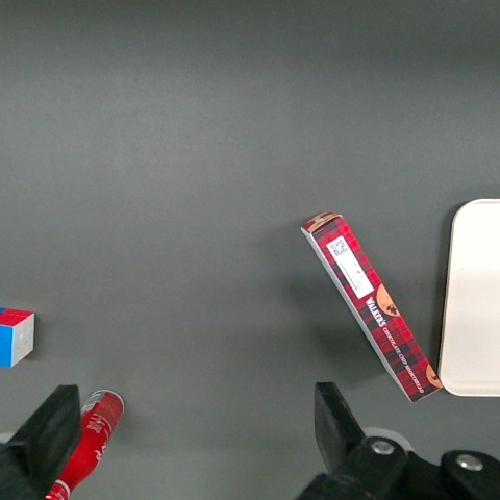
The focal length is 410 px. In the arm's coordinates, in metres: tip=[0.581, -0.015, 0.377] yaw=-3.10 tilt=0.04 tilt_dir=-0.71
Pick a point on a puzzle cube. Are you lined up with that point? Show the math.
Puzzle cube: pixel (2, 336)
Going straight down, the gripper lands at: (222, 256)
Gap right in the image ≈ -0.262 m
Gap up in the image ≈ -0.084 m
Image right, in the arm's axes = (cos(yaw), sin(yaw)) = (cos(-3.10), sin(-3.10)) = (-0.999, -0.042)
Image up, in the arm's axes = (-sin(yaw), cos(yaw)) = (0.042, -0.999)
Move = gap right × image right + gap up × image up = -0.262 × (-0.999, -0.042) + (-0.084) × (0.042, -0.999) = (0.258, 0.095) m
Target = tip + move = (0.581, -0.015) + (0.258, 0.095) = (0.839, 0.080) m
Distance to move = √(0.258² + 0.095²) = 0.275 m
Lined up (within 0.02 m)? 0.275 ≥ 0.02, so no
